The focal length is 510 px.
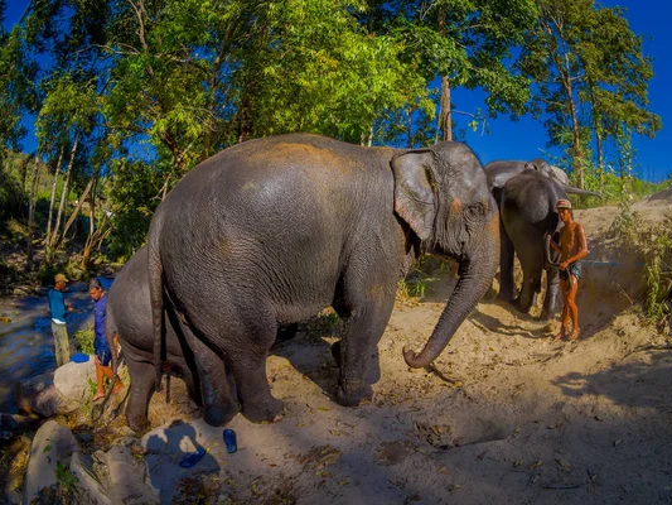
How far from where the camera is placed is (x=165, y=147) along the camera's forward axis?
1190 centimetres

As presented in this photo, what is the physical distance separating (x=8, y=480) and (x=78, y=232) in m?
24.0

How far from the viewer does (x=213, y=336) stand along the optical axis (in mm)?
5071

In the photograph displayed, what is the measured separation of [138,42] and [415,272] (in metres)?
11.5

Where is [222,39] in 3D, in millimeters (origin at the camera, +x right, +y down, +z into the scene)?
(-2281, -4270, 10243)

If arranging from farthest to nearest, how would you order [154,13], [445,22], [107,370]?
[445,22] → [154,13] → [107,370]

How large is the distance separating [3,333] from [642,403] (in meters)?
12.4

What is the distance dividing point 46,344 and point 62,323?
350 cm

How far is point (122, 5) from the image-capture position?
15289 mm

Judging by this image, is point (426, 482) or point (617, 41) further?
point (617, 41)

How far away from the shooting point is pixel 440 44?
15.4 meters

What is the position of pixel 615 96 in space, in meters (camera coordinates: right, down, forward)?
(11.26, -6.26, 20.44)

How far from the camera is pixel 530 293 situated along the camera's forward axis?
8043mm

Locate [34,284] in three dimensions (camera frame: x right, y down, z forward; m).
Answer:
(-9.76, 1.04, 16.54)

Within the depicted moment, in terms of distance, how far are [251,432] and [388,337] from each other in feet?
8.84

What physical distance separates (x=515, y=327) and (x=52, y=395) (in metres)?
6.55

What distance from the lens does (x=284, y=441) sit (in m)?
5.17

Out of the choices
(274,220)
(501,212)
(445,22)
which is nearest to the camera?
(274,220)

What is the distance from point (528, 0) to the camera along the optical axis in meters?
17.4

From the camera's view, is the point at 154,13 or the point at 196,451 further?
the point at 154,13

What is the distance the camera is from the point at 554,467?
159 inches

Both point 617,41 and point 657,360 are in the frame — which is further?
point 617,41

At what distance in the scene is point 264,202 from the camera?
16.0ft
